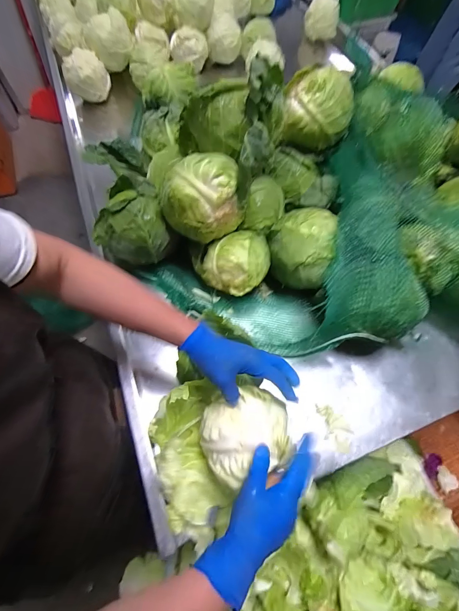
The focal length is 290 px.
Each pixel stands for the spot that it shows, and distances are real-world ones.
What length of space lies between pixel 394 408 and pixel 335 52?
1.34 meters

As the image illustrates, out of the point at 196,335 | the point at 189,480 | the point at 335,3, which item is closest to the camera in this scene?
the point at 196,335

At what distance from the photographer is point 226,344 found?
0.40 metres

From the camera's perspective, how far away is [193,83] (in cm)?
72.3

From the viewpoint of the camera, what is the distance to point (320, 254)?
21.01 inches

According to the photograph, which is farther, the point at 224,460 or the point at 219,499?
the point at 219,499

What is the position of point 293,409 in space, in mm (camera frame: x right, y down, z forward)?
(120, 194, 545)

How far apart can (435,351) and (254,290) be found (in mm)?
404

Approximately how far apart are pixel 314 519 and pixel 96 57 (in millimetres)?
1247

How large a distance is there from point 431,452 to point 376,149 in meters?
1.32

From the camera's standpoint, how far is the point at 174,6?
0.84 metres

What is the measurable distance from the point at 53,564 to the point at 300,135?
0.80 metres

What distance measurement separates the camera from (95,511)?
379 mm

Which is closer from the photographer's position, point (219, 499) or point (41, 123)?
point (219, 499)

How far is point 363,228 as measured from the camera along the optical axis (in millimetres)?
513

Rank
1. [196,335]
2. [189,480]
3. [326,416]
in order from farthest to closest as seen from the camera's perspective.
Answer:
1. [326,416]
2. [189,480]
3. [196,335]

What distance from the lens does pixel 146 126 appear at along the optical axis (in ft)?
2.22

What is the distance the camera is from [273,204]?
615 millimetres

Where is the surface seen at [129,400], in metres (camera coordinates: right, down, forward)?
(-0.176, 0.168, 0.513)

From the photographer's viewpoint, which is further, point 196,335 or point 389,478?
point 389,478

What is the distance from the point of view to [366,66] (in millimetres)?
977

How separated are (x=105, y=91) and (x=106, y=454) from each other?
0.98 m

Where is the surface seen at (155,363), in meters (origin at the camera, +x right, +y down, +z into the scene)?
(-0.146, 0.115, 0.577)
